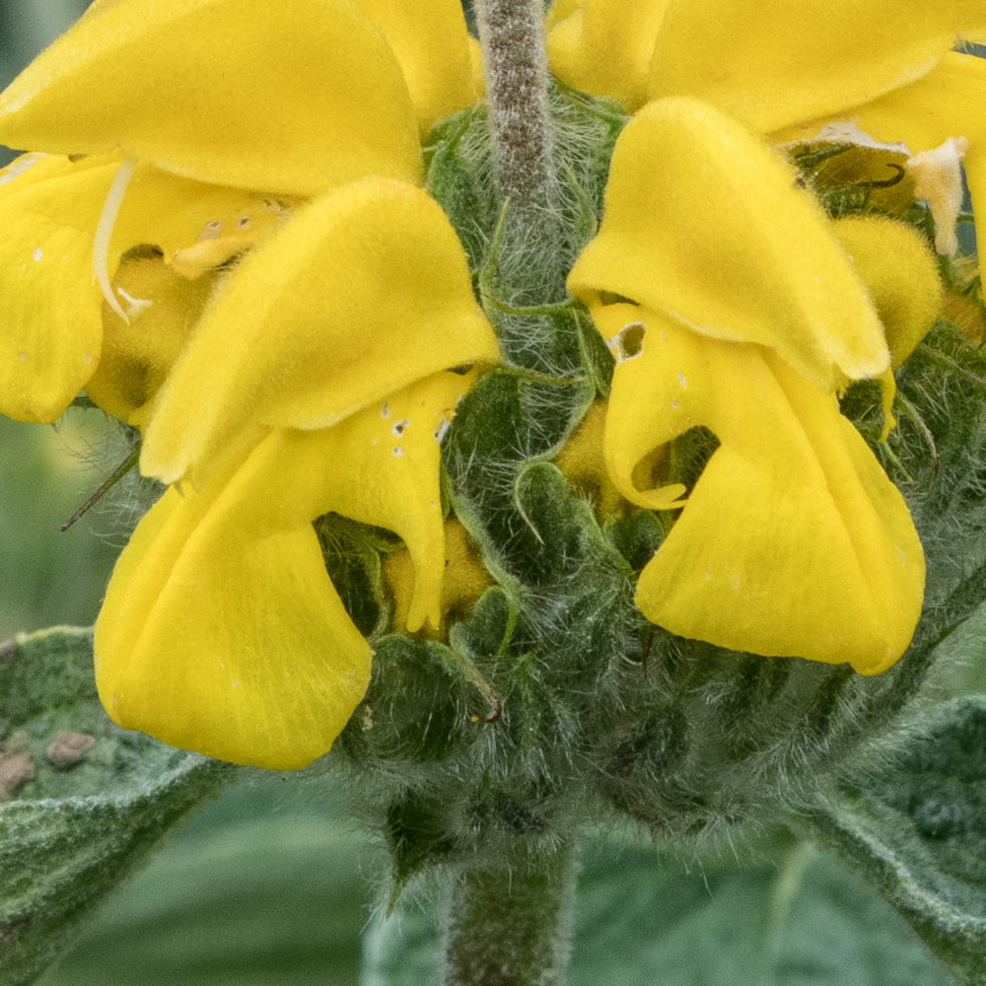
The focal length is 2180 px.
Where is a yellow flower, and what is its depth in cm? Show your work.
Position in the image: (761, 386)
Opposite edges: (670, 102), (820, 658)
Apparent size = sqrt((820 - 670)**2 + (658 - 102)**2) = 576 px
Actual size ~ 2.7 cm
Distance = focal length * actual size / apparent size = 2180 * 2.7 / 576 = 10.2 cm
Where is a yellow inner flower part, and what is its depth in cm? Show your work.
Position in the image: (267, 585)
Opposite edges: (143, 730), (457, 375)
Apparent size = sqrt((457 - 143)**2 + (730 - 375)**2) = 474 px
Actual size ~ 2.3 cm
Distance = focal length * actual size / apparent size = 2180 * 2.3 / 474 = 10.6 cm
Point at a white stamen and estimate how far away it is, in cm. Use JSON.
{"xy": [108, 231], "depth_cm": 10.8}
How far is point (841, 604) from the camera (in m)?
0.099
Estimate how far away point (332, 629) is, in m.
0.104
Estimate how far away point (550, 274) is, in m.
0.112
